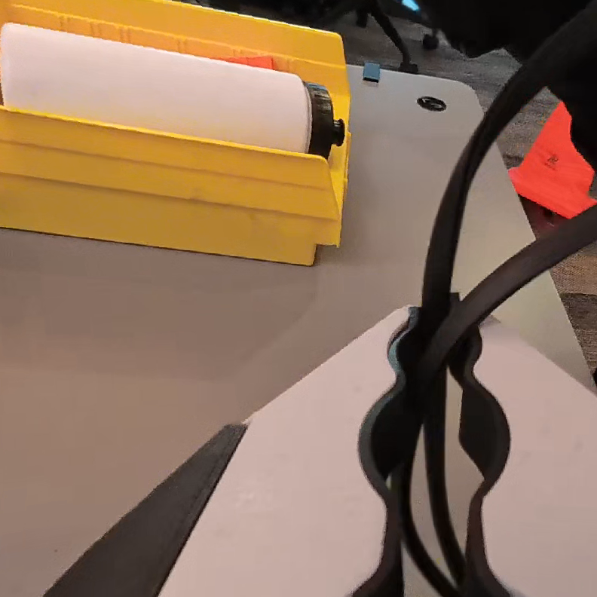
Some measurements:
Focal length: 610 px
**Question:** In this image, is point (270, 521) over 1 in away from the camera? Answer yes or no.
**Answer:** Yes.

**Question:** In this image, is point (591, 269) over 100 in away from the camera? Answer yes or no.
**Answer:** No.

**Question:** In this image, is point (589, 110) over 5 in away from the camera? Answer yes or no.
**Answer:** Yes.

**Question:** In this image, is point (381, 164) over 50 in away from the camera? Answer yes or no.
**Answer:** No.

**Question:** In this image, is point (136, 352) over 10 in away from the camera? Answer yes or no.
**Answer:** Yes.

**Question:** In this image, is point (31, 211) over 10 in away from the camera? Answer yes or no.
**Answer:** Yes.

